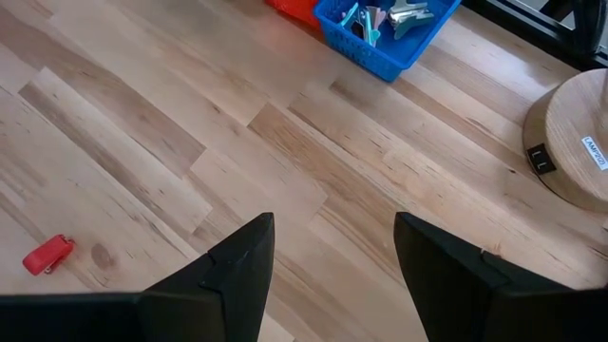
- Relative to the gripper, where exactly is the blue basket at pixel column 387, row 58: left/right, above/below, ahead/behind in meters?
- Approximately 0.062 metres right, 0.053 metres up and 0.213 metres forward.
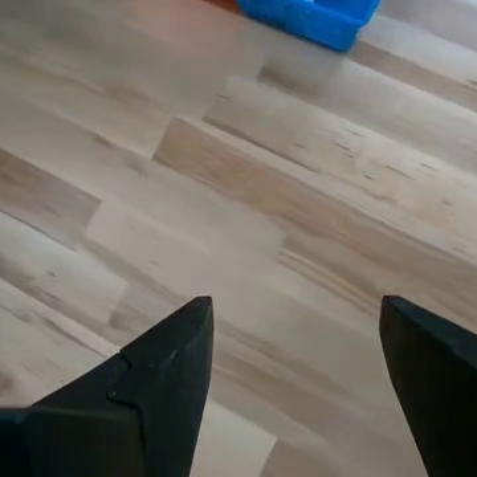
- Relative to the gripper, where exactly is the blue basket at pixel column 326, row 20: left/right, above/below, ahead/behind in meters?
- Approximately 0.031 metres right, 0.091 metres up and 0.215 metres forward.
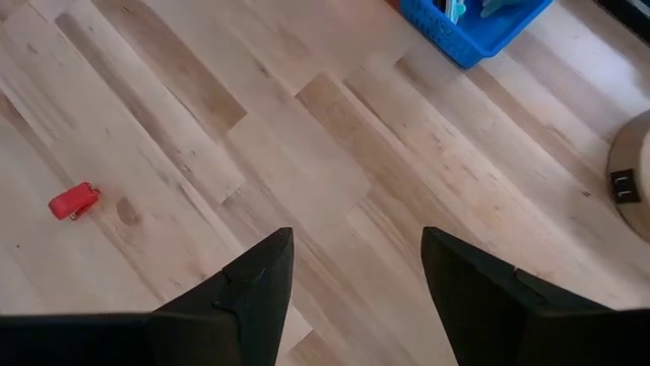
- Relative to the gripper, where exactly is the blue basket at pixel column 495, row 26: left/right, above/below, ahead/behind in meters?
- Approximately 0.148 metres right, 0.086 metres up and 0.255 metres forward.
